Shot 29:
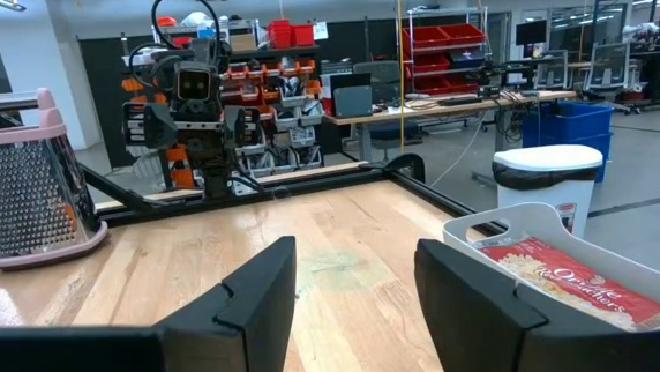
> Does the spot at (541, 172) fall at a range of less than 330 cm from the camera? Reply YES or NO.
YES.
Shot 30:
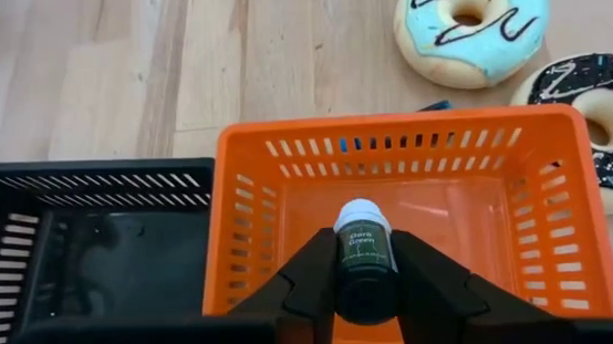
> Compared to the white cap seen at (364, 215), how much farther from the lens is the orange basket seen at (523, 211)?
I'd say 6 cm.
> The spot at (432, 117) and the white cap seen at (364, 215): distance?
Close to 6 cm.
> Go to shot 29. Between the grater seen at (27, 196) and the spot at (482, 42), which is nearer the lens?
Should be the grater seen at (27, 196).
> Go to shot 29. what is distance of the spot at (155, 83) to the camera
About 55 cm.
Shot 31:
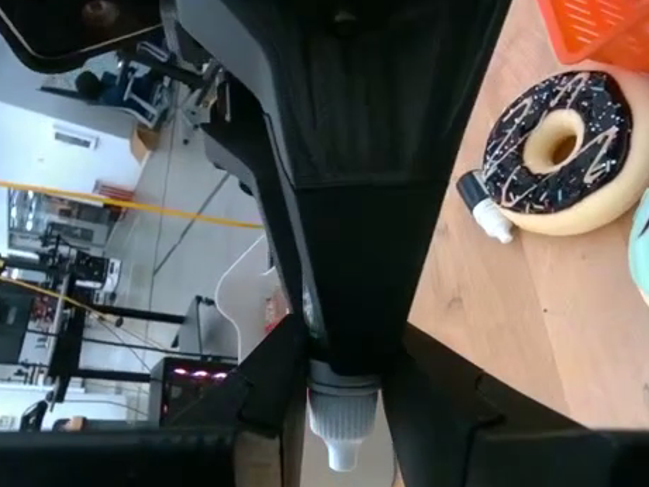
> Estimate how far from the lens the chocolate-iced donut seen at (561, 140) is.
About 23 cm from the camera.
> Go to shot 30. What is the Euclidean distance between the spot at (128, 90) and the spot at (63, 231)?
About 10 cm apart.
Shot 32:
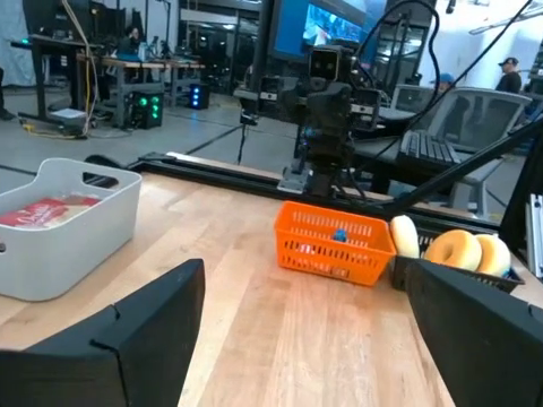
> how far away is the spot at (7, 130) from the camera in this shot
Roughly 373 cm from the viewpoint.
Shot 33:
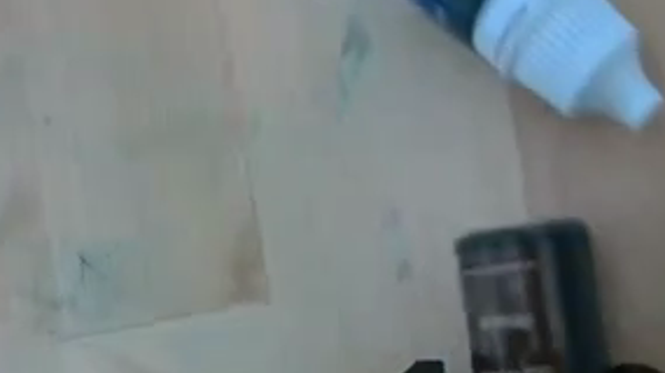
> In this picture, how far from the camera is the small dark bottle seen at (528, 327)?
Roughly 9 cm.
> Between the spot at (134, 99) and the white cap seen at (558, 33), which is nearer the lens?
The closer one is the white cap seen at (558, 33).
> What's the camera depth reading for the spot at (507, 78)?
Somewhere near 10 cm.
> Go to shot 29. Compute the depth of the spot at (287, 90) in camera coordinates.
The spot at (287, 90) sits about 218 cm away.
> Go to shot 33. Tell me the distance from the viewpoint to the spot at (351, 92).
Looks like 12 cm.
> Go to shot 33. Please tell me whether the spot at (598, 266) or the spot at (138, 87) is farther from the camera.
I'd go with the spot at (138, 87).
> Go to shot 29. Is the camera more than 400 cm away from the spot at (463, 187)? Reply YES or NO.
NO.
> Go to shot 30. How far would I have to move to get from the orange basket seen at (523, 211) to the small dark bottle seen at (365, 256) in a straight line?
Straight line: 12 cm.
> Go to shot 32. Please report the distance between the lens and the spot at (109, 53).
It's roughly 422 cm from the lens.
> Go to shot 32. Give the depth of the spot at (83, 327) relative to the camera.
Around 7 cm.
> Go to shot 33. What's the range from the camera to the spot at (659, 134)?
Around 10 cm.
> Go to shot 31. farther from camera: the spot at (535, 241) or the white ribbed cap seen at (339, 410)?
The spot at (535, 241) lies farther out.
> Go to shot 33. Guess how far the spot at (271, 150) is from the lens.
Roughly 12 cm from the viewpoint.
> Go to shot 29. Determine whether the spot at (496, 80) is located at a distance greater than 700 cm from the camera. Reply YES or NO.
NO.
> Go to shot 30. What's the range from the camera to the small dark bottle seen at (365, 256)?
8 cm from the camera.
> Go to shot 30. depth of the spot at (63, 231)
Around 23 cm.
